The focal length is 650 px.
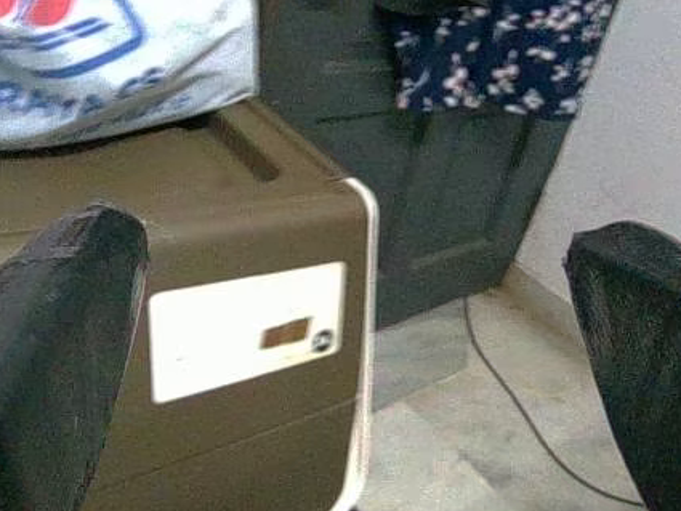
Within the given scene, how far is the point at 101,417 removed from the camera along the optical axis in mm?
83

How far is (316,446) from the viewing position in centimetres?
36.3

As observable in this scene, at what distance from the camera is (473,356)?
1358mm

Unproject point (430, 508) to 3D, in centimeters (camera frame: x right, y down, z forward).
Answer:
(13.8, 39.3, 104.4)

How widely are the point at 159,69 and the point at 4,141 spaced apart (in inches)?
3.44

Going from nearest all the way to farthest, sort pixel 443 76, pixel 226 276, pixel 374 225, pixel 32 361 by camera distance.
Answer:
pixel 32 361, pixel 226 276, pixel 374 225, pixel 443 76

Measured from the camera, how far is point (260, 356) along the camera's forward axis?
1.035 ft

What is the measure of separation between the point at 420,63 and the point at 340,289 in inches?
26.86

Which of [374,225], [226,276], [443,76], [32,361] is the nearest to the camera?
[32,361]

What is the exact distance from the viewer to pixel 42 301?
67 mm

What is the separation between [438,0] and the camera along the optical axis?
866mm

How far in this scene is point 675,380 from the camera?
0.254ft

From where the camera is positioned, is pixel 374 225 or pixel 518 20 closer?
pixel 374 225

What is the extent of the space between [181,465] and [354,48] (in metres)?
0.732

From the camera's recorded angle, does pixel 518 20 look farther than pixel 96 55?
Yes

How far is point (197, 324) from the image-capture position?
0.289 m

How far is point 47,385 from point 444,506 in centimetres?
107.7

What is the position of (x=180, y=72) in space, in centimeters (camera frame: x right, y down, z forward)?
(-9.0, -10.2, 35.1)

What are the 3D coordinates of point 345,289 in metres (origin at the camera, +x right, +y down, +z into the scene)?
(0.002, 0.017, 0.338)

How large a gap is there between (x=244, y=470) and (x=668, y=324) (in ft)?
0.950

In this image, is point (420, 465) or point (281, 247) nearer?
point (281, 247)

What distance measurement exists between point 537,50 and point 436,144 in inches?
9.02

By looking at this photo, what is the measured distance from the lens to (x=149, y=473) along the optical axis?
0.980 feet
